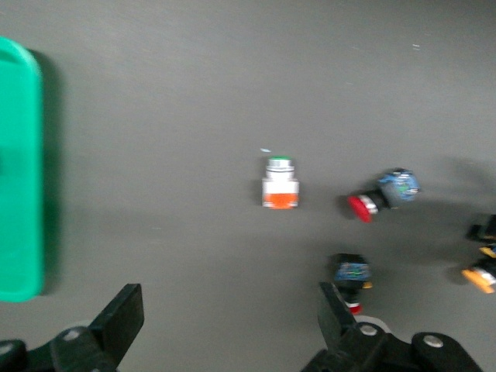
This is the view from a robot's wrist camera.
Q1. Measured only along the gripper's pointing direction, how far away from the fingertips is the green tray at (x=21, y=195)? No need to be exact.
A1. 23 centimeters

Q2. How far is the green tray laterally from where the fingertips are? No need to be exact.
A2. Left: 29 centimeters

